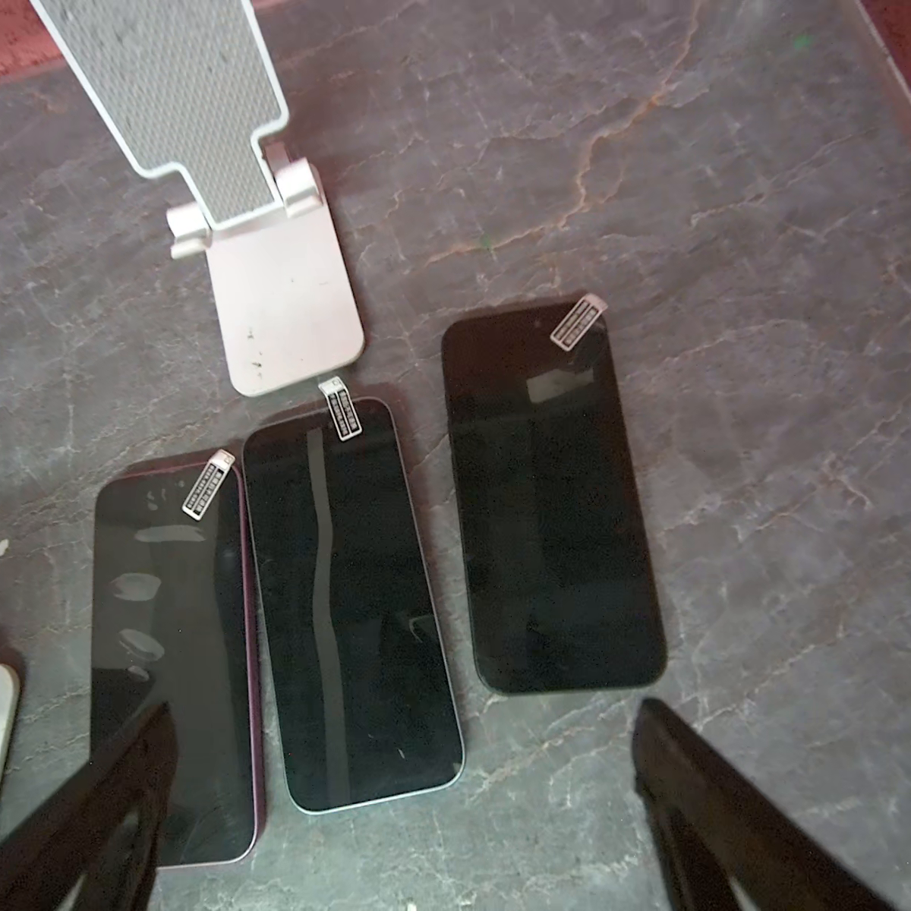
Operator: To stop the black phone @ (x=551, y=505) from being pushed sideways into the pale-edged phone @ (x=354, y=606), which side of the black phone @ (x=551, y=505) should a stopper go on, left or right, as the camera sees it?
Robot: left
Operator: Suppose the pale-edged phone @ (x=354, y=606) is pushed on its left side, camera view. Does it slide toward the black phone @ (x=551, y=505)?
Robot: yes
